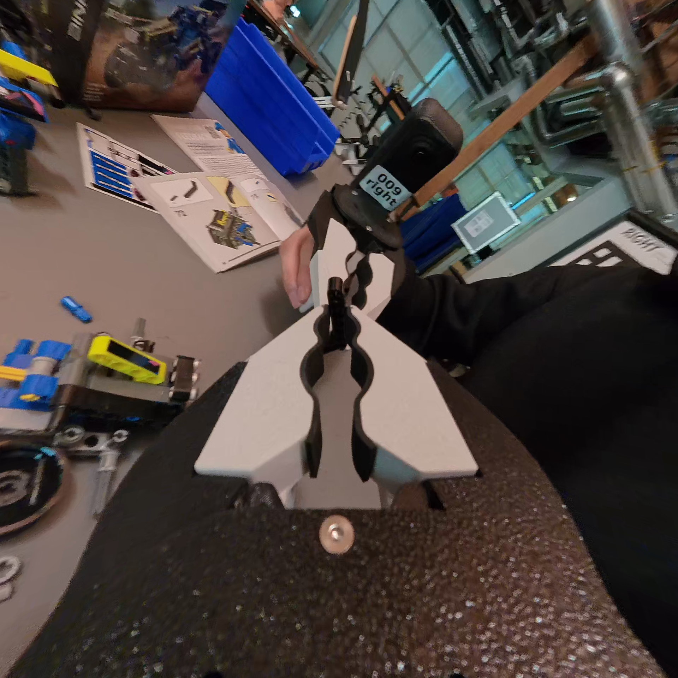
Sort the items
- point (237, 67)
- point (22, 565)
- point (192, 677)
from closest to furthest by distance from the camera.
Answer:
point (192, 677), point (22, 565), point (237, 67)

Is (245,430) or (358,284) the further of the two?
(358,284)

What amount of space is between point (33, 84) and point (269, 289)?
19.5 cm

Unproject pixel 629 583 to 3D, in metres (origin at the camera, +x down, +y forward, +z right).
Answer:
(0.177, 0.206, 0.210)

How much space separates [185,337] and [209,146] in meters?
0.302

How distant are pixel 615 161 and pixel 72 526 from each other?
502.9 cm

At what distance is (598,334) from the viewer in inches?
12.05

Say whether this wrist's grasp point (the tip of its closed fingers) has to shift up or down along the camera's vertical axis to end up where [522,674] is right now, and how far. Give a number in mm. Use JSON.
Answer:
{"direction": "down", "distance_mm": 58}

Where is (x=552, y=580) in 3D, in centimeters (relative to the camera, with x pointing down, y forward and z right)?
(4.0, 4.7, 3.6)

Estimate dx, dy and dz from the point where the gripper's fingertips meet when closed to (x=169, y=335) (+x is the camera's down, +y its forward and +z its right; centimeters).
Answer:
(1.2, 4.1, -11.5)

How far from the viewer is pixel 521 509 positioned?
0.058 meters

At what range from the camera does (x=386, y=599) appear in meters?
0.043

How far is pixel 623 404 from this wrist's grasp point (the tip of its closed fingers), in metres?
0.293

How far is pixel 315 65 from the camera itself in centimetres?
370.1

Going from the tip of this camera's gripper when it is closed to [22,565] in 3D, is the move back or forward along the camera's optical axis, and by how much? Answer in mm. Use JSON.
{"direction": "back", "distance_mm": 49}

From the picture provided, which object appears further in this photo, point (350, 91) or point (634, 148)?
point (634, 148)

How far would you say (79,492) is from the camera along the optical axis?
12.4 cm

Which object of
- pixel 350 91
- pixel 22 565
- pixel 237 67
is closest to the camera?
pixel 22 565

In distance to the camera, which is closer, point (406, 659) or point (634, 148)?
point (406, 659)

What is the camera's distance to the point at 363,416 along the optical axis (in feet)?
0.252

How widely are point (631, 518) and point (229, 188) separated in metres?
0.479

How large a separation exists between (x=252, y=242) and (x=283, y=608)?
313mm

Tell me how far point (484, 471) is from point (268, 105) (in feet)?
1.908

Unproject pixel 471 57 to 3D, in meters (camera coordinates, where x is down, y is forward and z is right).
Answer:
(-4.723, 4.771, 2.230)

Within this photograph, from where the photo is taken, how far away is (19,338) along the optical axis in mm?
137

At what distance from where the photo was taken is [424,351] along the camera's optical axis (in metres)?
0.496

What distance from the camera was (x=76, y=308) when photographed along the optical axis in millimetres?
156
